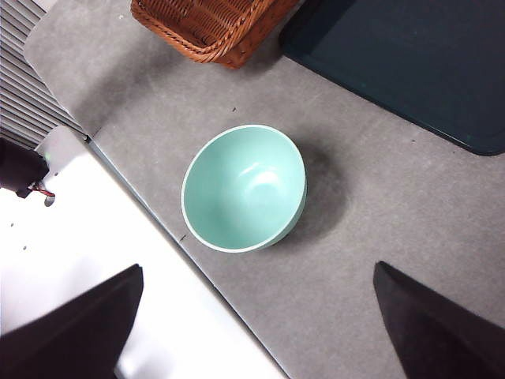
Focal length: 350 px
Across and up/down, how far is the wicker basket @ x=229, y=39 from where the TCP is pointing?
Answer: Just 3.0 cm to the left and 8.2 cm up.
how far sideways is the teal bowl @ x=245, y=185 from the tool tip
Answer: Just about 1.5 cm to the left.
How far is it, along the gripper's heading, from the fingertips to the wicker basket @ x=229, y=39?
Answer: 29.0 cm in the pointing direction.
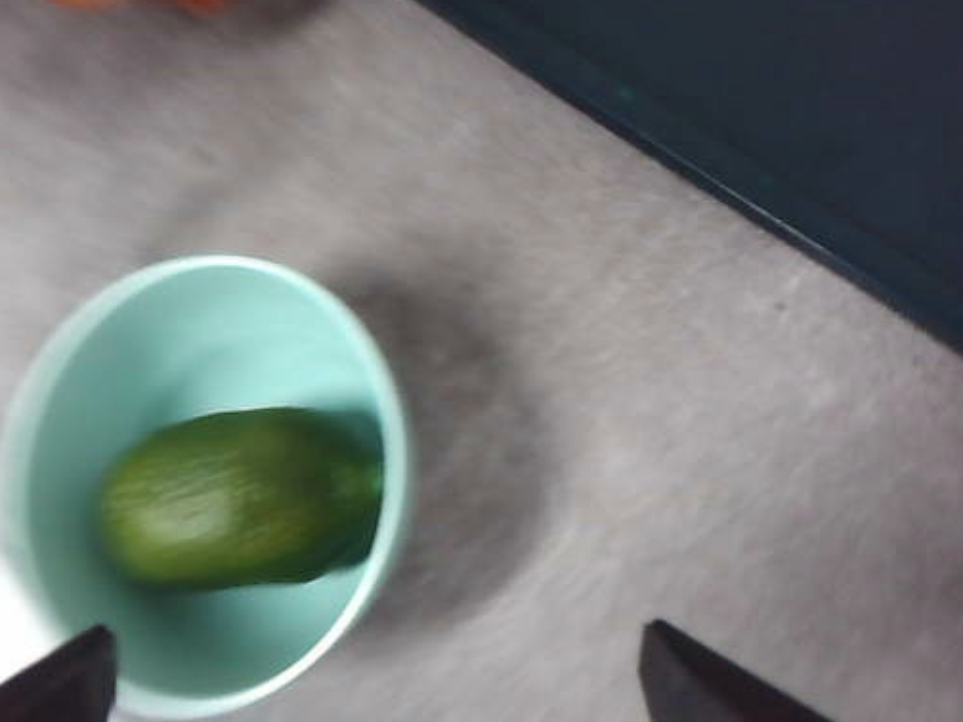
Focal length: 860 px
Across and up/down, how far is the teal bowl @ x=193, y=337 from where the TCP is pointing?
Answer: Just 5.6 cm to the left and 0.8 cm up.
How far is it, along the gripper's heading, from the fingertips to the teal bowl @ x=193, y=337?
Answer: 15.1 cm in the pointing direction.
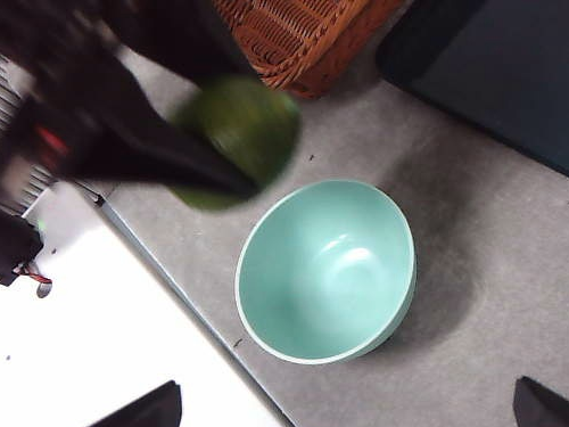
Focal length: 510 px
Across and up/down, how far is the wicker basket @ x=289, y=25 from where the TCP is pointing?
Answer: Just 5.2 cm to the left and 11.0 cm up.
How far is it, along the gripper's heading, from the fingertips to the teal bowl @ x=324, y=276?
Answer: 23.8 cm in the pointing direction.
